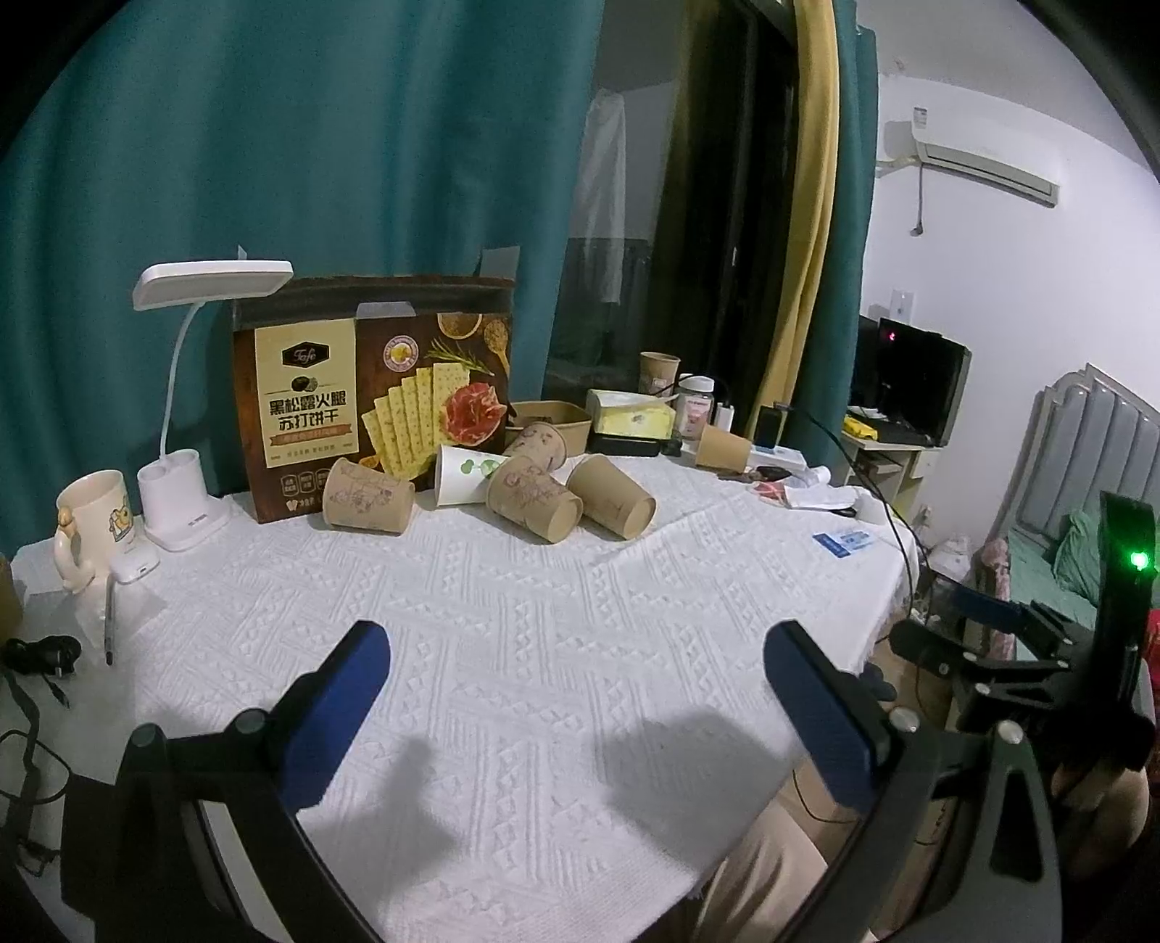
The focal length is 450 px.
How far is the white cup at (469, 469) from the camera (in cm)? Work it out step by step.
Actual size ≈ 6.0 cm
Endpoints: (463, 503), (473, 450)
Size in pixels = sqrt((473 - 463)^2 + (503 - 450)^2) = 54 px
Distance = focal length * actual size / size in pixels = 450 * 6.0 / 54 = 50.0 cm
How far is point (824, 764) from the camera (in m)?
0.071
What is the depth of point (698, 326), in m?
1.255
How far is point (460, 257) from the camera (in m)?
0.551
